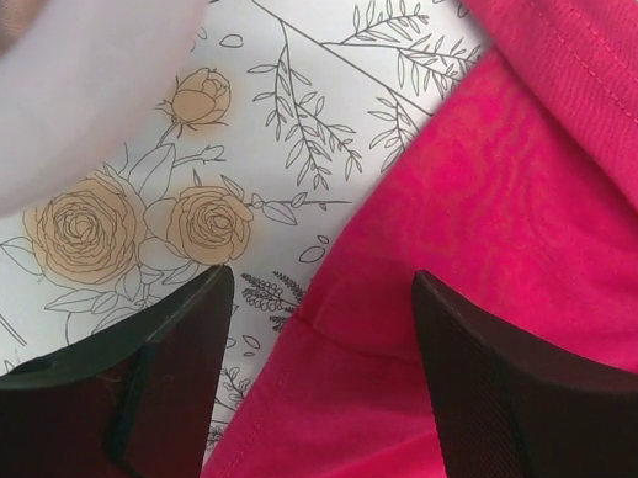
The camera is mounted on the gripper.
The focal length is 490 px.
Verify: TCP axis passes within 5 centimetres of the fabric near [558, 194]. Return a boolean.
false
Moving forward 4 centimetres along where it's aimed, does the hand stay short of the fabric near [558, 194]? Return a boolean.
false
